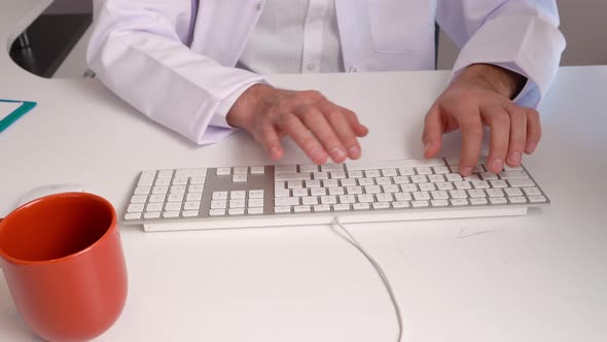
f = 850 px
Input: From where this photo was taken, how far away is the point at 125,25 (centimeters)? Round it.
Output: Roughly 110 centimeters
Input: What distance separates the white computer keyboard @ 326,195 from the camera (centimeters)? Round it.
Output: Roughly 87 centimeters
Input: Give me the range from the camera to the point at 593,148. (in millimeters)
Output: Roughly 968 millimeters
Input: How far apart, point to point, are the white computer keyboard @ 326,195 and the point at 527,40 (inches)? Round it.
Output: Roughly 15 inches
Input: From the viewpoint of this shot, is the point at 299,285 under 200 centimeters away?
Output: Yes
